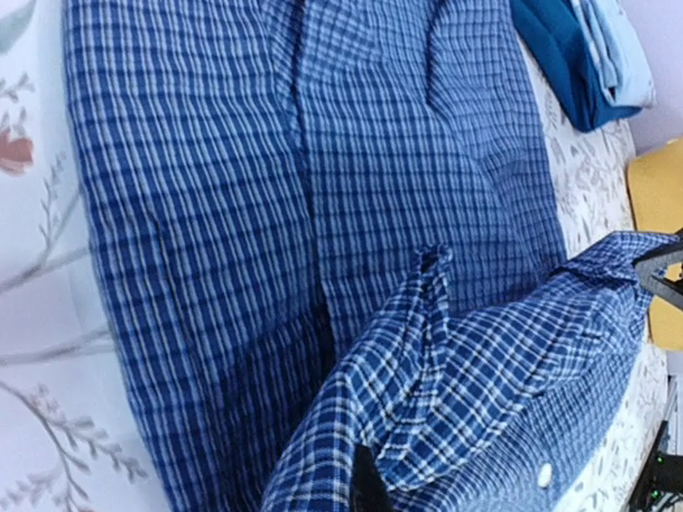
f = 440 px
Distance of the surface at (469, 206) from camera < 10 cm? Nope.
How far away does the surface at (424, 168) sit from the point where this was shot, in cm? The depth is 23.3 cm.
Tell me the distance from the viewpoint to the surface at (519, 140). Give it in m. Somewhere near 0.300 m.
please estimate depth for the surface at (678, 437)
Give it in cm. I'd say 66.4 cm.
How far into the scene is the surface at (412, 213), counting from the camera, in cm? 22.3 cm.
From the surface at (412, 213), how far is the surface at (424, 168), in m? 0.028 m or so.
